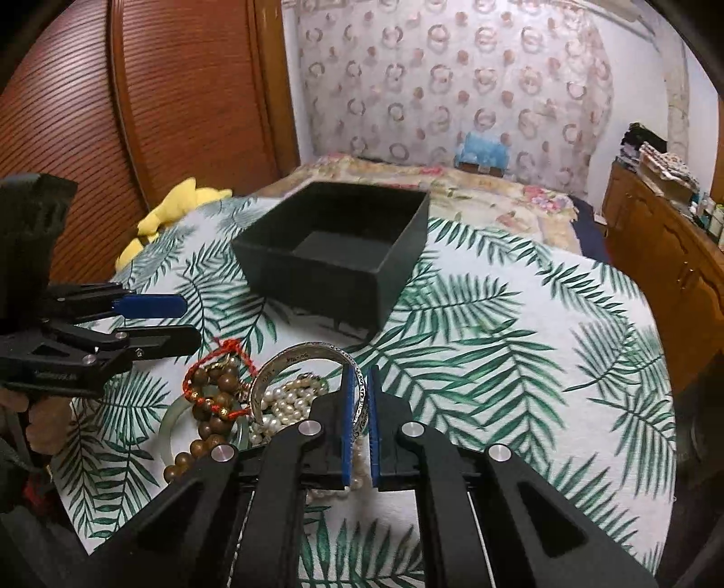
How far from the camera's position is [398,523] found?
110 millimetres

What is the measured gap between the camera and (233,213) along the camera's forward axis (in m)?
0.385

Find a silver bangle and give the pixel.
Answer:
(290, 362)

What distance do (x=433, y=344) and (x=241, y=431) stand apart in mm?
139

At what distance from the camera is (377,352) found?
0.617 feet

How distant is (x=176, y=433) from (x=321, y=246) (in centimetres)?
22.0

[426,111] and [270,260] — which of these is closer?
[270,260]

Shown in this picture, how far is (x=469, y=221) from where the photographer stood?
0.881 meters

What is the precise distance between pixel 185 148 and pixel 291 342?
106.5 centimetres

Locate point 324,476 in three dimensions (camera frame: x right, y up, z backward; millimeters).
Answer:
(-10, -46, -65)

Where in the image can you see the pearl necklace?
(290, 403)

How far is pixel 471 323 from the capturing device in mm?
197

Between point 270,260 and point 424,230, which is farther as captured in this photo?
point 424,230

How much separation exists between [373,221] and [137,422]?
285mm

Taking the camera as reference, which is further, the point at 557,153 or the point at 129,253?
the point at 557,153

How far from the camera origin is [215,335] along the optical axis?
211 mm

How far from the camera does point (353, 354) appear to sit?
18.9 centimetres

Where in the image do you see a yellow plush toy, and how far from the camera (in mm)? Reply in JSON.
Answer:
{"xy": [167, 213], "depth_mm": 589}

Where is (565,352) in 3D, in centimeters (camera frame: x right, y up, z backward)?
(15.4, -3.6, -16.7)

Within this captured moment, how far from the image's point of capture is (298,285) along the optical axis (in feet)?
0.650
